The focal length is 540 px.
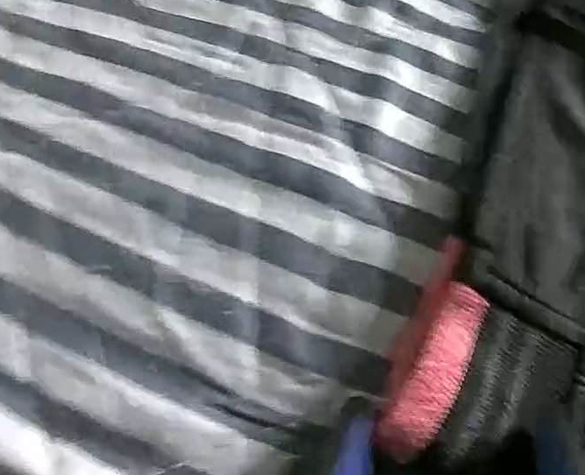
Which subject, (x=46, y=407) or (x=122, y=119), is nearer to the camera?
(x=46, y=407)

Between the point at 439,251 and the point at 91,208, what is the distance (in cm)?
10.3

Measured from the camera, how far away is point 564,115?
0.17m

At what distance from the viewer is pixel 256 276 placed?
144 mm

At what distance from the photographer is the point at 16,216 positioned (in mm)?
151

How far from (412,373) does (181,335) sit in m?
0.06

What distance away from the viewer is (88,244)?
148mm

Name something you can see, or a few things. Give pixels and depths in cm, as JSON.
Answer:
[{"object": "pink-trimmed waistband", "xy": [435, 368], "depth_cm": 12.3}, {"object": "striped bed cover", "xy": [146, 70], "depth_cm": 17.8}]

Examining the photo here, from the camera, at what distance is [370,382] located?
13.2cm

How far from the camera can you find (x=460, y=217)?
0.500 ft

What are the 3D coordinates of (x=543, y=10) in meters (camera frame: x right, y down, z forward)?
(0.101, -0.100, 0.200)

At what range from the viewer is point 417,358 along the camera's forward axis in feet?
0.41

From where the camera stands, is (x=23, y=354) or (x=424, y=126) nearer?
(x=23, y=354)

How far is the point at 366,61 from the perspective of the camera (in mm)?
183

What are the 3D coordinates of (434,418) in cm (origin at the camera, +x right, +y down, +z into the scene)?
(3.2, 4.2, 11.7)

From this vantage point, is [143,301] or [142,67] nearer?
[143,301]

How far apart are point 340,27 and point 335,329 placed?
0.373 feet

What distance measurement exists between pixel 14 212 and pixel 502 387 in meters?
0.15
